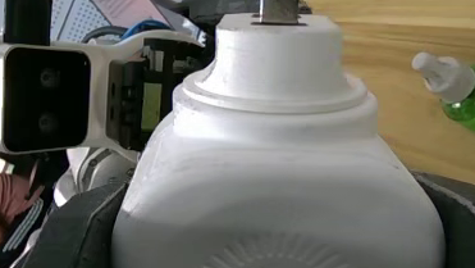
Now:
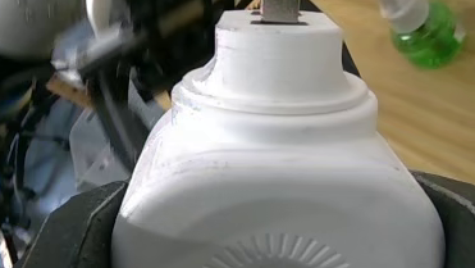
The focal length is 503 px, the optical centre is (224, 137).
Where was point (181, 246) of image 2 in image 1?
moved
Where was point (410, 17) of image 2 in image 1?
[457, 87]
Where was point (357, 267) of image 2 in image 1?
moved
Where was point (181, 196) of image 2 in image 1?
moved
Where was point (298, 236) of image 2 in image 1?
moved
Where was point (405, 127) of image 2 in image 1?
hidden
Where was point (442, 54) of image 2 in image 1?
out of view
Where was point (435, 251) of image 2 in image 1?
on the gripper
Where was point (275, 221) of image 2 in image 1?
moved
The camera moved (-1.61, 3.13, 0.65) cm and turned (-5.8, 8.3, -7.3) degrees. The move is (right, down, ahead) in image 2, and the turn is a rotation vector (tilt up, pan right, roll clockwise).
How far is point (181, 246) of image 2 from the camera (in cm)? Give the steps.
In image 1: it moved, so can't triangulate
Depth ≈ 7.8 cm
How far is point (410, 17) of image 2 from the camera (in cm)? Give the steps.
In image 1: (457, 87)
Lens distortion: small
Corrected for the turn = (457, 87) rotated by (5.8, -8.3, 7.3) degrees = (383, 64)
Parallax in y = 64 − 17 = 47 px
Pixels from centre = 64 − 137 = -73 px
Depth = (focal length × move down − pixels from centre × move ahead) ÷ parallax = (503 × 3.13 − (-73) × 0.65) ÷ 47 = (1574.39 − (-47.45)) ÷ 47 = 1621.84 ÷ 47 = 34.5 cm
